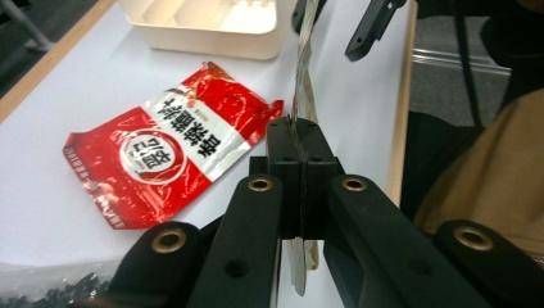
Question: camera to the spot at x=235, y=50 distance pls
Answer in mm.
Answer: 374mm

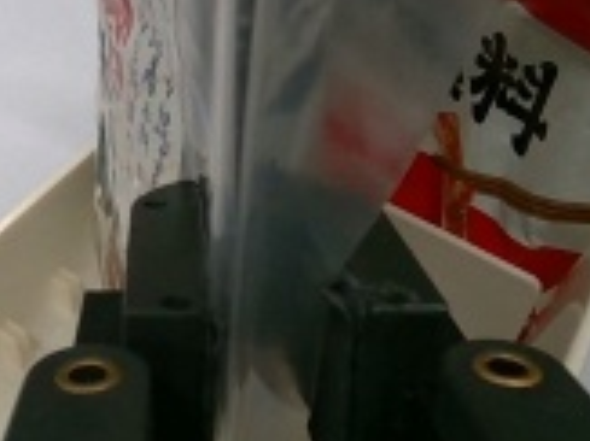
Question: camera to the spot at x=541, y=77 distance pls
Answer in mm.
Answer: 184mm

